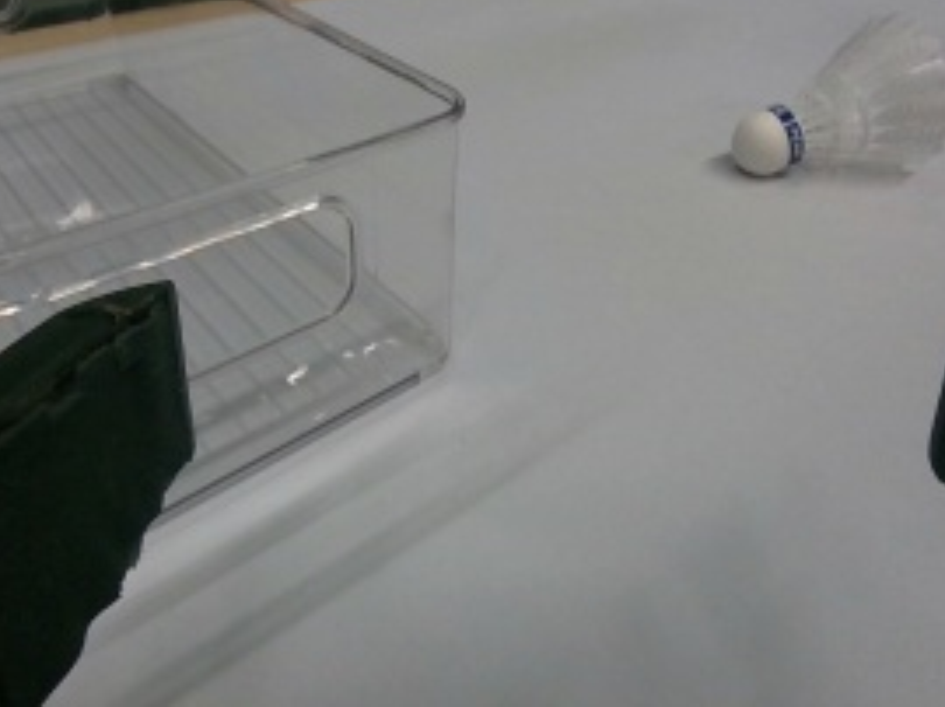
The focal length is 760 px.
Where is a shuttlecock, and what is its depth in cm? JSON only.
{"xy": [848, 113], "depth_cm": 30.0}
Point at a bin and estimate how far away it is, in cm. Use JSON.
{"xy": [99, 197], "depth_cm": 27.8}
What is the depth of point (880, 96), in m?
0.297
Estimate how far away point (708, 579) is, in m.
0.169
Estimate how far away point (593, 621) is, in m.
0.159
